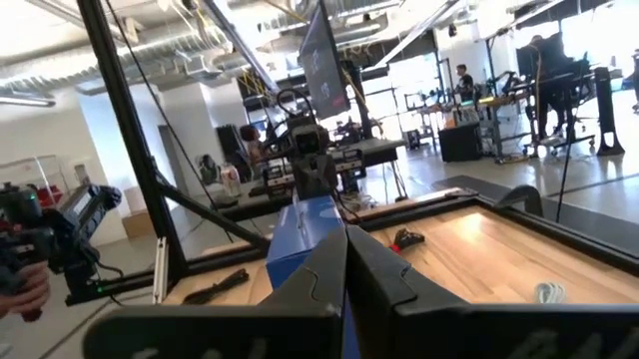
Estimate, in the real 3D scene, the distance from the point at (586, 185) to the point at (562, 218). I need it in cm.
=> Roughly 76.8 centimeters.
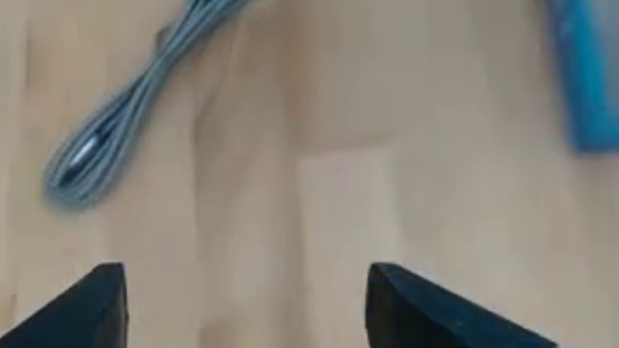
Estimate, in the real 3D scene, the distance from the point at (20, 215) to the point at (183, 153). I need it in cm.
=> Roughly 8.8 centimeters.
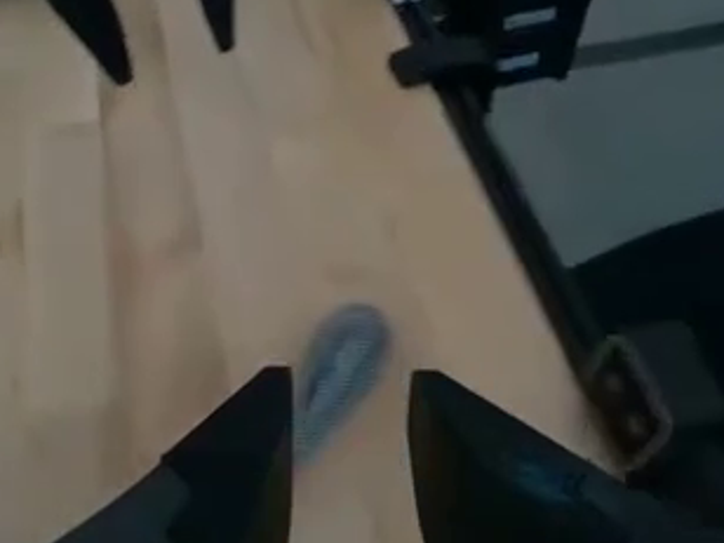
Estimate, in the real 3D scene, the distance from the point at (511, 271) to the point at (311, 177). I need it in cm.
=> Roughly 12.0 centimeters.
